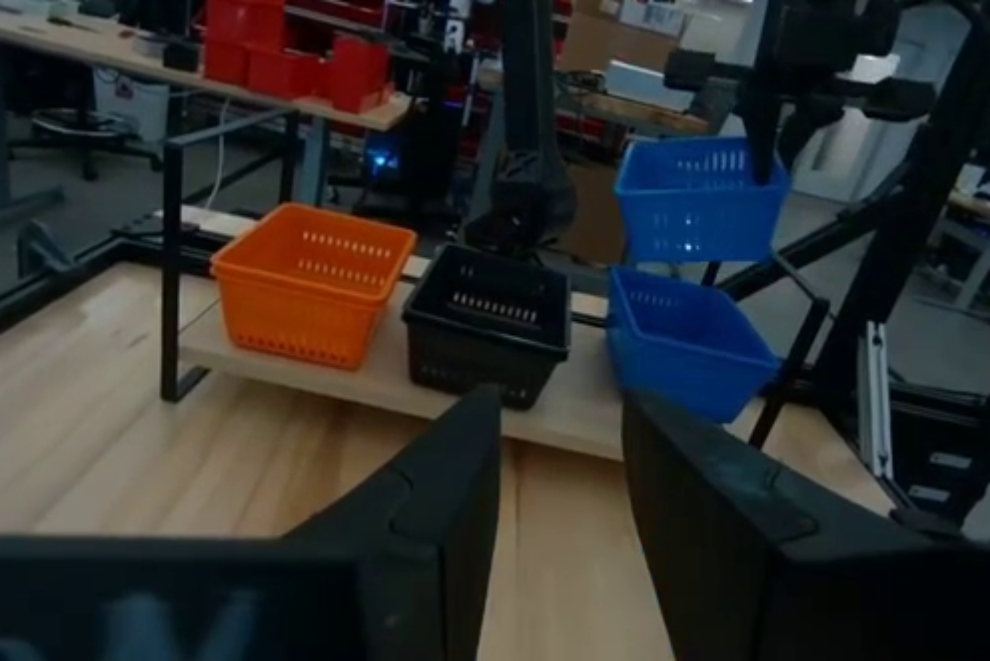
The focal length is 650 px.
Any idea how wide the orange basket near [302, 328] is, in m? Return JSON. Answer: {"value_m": 0.112}
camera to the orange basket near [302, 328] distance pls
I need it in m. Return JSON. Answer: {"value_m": 0.430}
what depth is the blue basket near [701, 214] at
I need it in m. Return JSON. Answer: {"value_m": 0.501}
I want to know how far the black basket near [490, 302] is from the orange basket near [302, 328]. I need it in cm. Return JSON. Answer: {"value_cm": 18.4}
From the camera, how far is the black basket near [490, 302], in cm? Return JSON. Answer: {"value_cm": 56.8}
